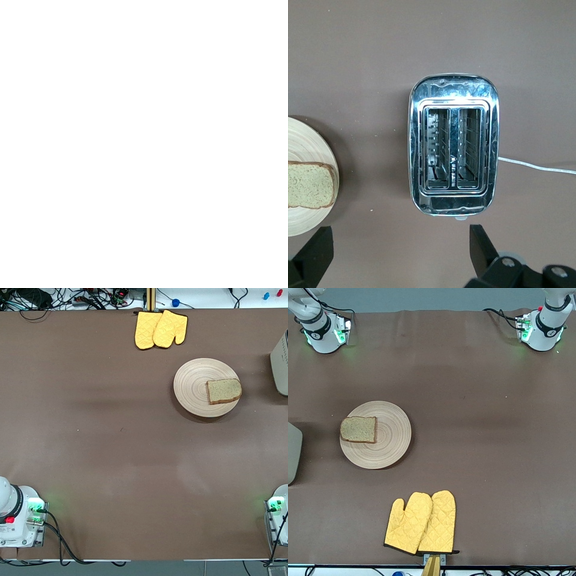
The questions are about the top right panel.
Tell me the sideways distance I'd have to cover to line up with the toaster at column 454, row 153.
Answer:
Something like 3.1 inches to the right.
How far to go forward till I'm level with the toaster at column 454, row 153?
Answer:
Something like 9.4 inches.
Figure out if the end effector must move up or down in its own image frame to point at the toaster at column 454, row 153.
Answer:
Move up in the image.
